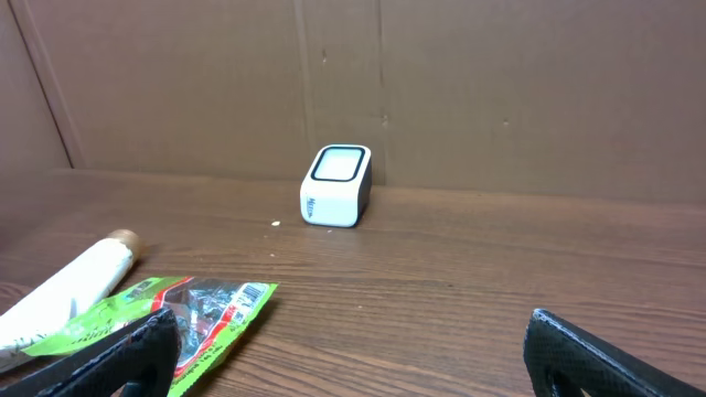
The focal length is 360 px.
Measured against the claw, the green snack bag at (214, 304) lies left.
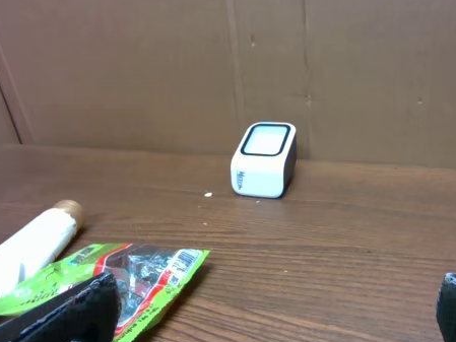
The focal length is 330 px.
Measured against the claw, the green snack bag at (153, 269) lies left.
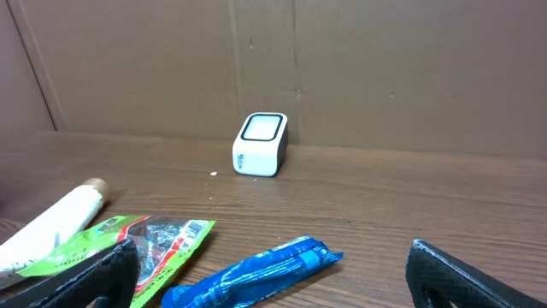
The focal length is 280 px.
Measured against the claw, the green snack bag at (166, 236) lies left.
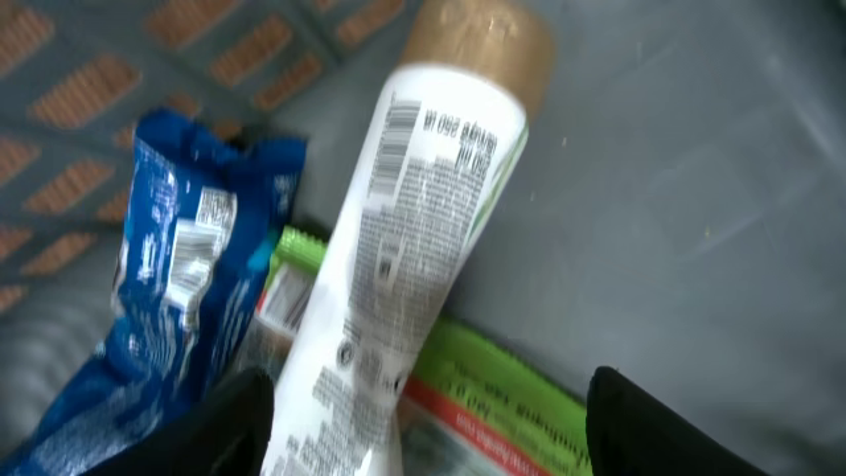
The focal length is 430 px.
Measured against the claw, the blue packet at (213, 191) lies left.
